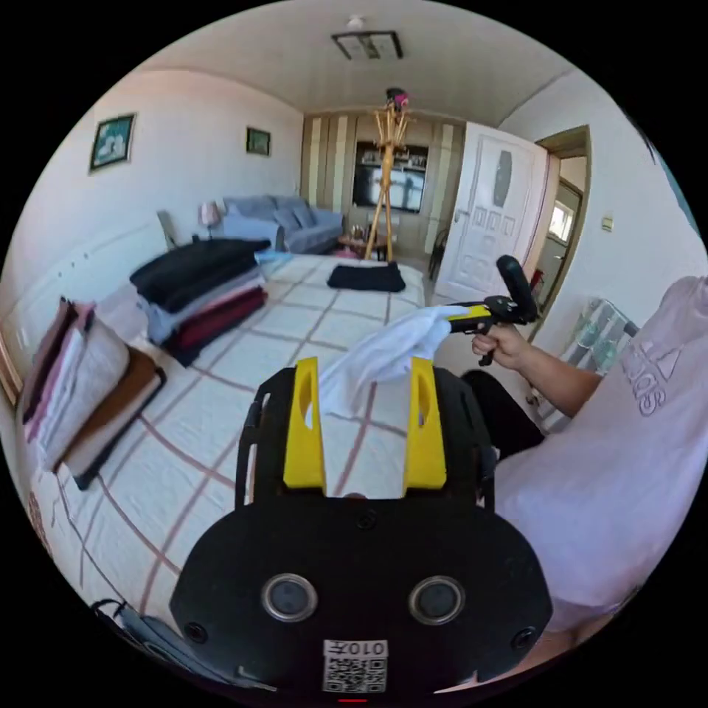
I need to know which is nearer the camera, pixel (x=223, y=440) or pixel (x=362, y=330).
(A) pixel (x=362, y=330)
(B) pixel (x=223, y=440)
(B) pixel (x=223, y=440)
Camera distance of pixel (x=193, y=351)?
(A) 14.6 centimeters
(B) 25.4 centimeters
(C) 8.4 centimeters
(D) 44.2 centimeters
(D) 44.2 centimeters
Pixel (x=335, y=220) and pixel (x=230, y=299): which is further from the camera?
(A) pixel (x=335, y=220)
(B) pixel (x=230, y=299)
(A) pixel (x=335, y=220)
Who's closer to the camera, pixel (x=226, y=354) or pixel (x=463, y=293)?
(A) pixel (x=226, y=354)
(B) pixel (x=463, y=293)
(A) pixel (x=226, y=354)
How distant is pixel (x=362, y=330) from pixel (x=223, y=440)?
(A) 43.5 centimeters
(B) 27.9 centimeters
(A) 43.5 centimeters
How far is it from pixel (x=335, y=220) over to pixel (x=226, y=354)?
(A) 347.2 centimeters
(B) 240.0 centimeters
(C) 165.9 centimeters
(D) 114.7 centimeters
(A) 347.2 centimeters
